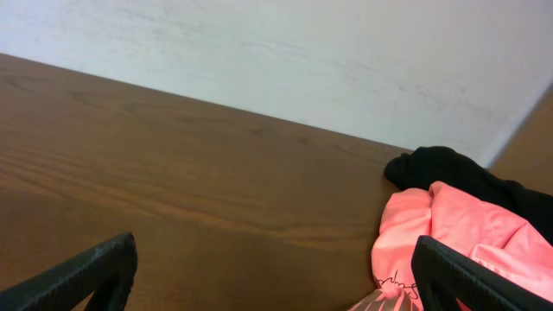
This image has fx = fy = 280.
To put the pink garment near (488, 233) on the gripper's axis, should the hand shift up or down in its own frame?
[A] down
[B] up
[A]
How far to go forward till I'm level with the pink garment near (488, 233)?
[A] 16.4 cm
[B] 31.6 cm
[A]
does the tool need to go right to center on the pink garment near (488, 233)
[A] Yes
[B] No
[A]
